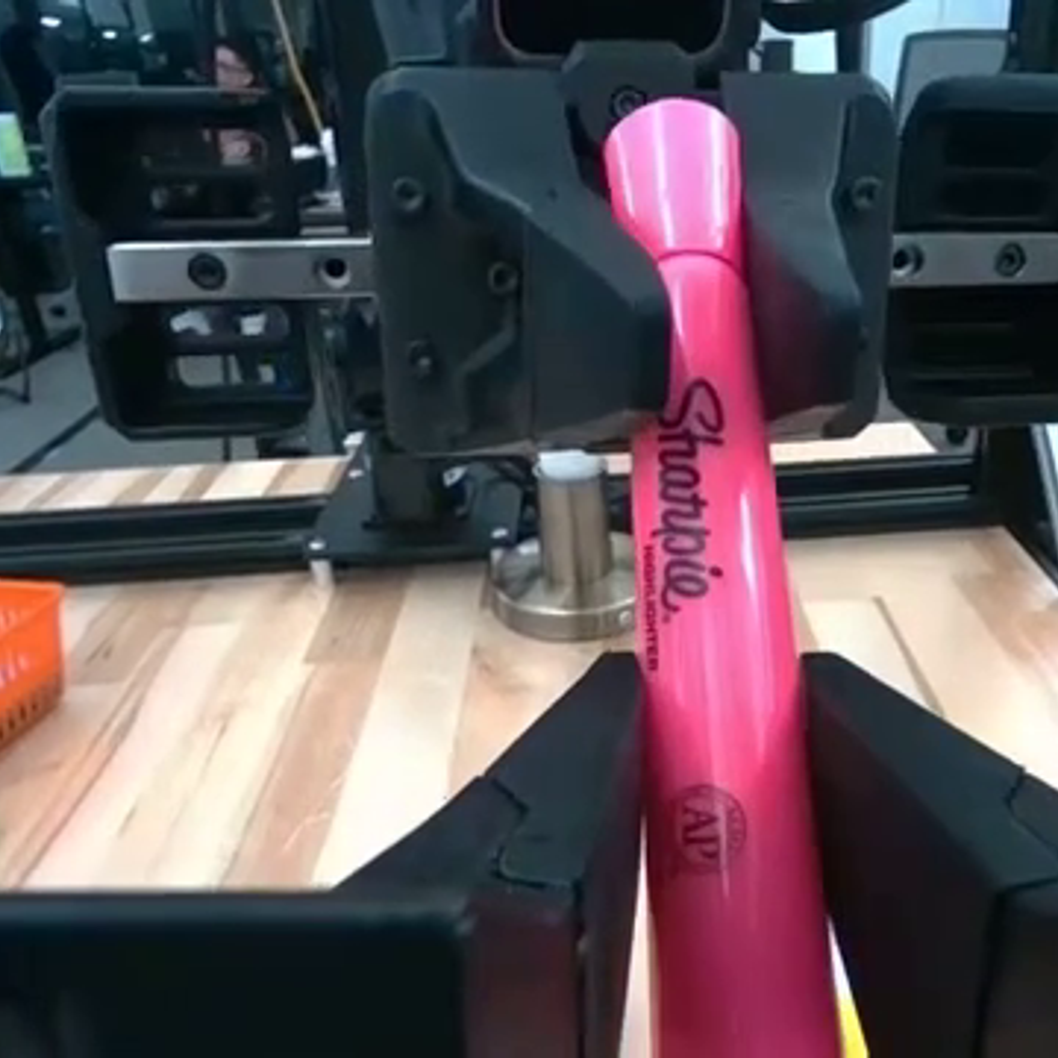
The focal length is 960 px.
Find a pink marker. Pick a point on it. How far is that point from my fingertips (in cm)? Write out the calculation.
Where the fingertips would meet: pixel (729, 703), depth ~ 11.0 cm
Pink marker: pixel (742, 944), depth ~ 8.6 cm
Forward = object depth - fingertip depth = 8.6 - 11.0 = -2.4 cm
Right of the fingertips ~ -0.1 cm
Down from the fingertips ~ 1.8 cm
Distance = sqrt(forward**2 + right**2 + down**2) = sqrt((-2.4)**2 + (-0.1)**2 + 1.8**2) = 3.0 cm
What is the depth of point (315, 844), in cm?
37.3
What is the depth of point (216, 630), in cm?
52.2
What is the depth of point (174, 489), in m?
0.701
